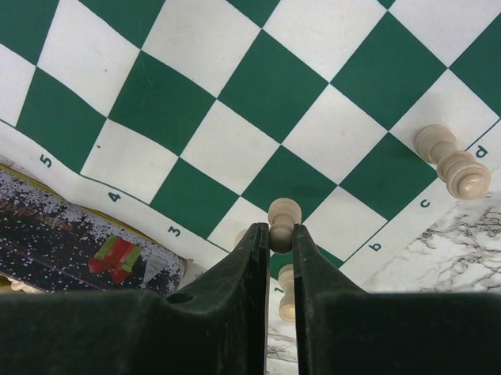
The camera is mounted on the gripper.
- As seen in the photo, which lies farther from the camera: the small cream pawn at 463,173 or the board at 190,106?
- Checking the small cream pawn at 463,173 against the board at 190,106, the farther from the camera turns out to be the board.
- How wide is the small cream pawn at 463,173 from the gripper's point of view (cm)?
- The real-world width of the small cream pawn at 463,173 is close to 1.4 cm.
